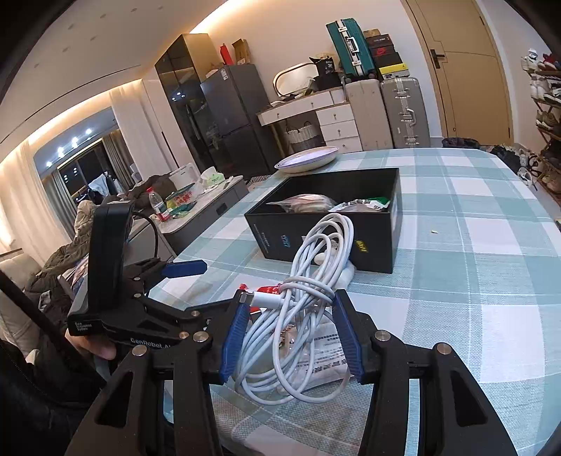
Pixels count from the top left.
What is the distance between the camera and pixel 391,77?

Around 127.6cm.

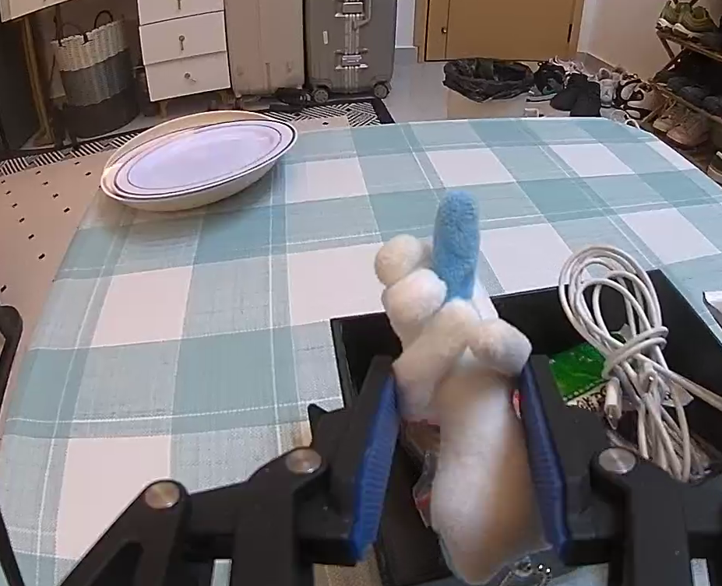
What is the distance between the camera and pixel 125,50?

Around 163.0cm.

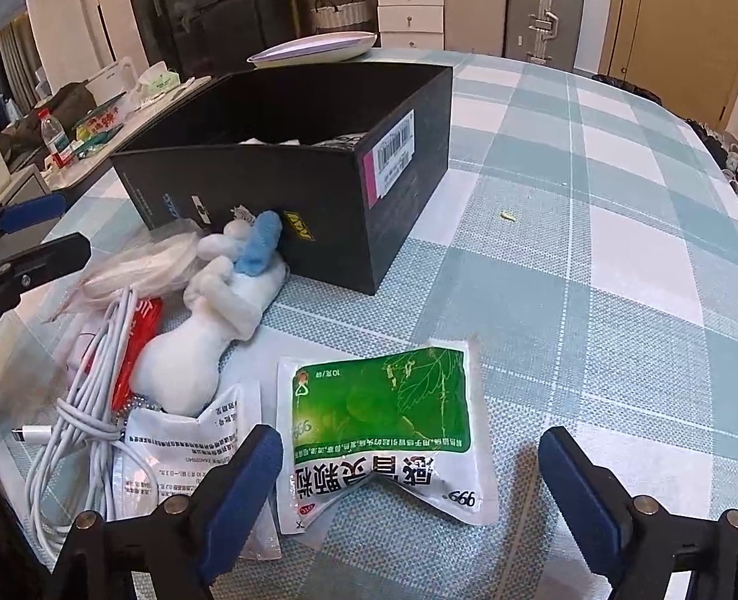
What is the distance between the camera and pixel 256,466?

Around 9.2cm.

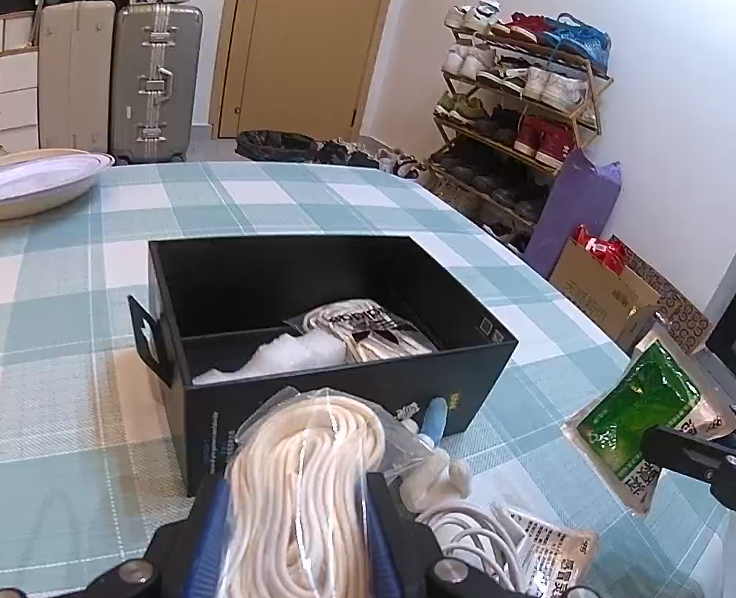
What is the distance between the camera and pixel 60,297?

Around 27.3cm.

